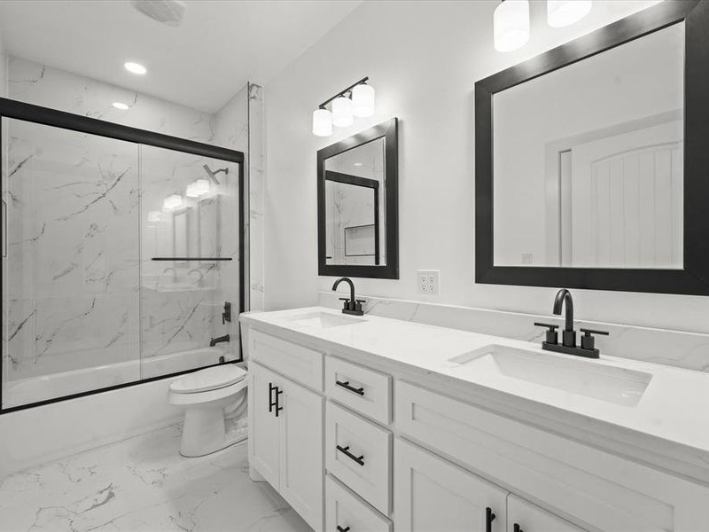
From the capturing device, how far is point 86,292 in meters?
2.53

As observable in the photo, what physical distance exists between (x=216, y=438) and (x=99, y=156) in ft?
7.13

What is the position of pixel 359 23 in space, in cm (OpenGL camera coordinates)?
(3, 132, -189)

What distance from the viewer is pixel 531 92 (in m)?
1.23

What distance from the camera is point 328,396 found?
122cm

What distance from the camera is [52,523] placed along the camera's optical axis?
149cm

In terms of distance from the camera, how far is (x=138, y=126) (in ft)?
9.41

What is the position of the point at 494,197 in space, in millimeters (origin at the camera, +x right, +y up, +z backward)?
(528, 258, -1313)

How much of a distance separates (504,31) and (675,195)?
0.73 m

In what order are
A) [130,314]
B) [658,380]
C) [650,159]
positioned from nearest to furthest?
1. [658,380]
2. [650,159]
3. [130,314]

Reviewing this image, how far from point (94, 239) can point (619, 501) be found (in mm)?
3169

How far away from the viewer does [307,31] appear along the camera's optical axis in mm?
2100

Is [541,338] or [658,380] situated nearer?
[658,380]

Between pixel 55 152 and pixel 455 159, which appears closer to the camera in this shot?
pixel 455 159

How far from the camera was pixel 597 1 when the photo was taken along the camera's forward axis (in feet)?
3.53

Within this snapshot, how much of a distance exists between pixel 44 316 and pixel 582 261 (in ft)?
10.3

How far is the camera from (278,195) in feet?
8.39

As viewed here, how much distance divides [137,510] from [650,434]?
6.44 feet

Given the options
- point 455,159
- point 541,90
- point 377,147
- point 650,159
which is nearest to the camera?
point 650,159

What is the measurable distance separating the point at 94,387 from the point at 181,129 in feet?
7.20

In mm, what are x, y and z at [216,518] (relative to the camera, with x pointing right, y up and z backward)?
(-608, -1111, -1529)

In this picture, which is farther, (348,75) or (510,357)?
(348,75)

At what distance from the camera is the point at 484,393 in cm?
75
